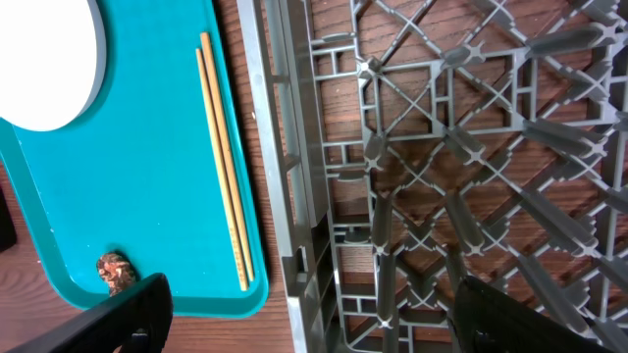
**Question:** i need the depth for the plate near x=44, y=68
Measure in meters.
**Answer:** Close to 0.320 meters.

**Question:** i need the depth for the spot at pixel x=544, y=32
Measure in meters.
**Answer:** Close to 0.211 meters.

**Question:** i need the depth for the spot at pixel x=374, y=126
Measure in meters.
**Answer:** Close to 0.256 meters.

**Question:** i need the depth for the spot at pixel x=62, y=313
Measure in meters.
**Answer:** Close to 0.447 meters.

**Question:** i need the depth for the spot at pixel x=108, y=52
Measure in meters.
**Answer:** Close to 0.301 meters.

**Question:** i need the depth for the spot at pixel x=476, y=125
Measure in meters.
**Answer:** Close to 0.235 meters.

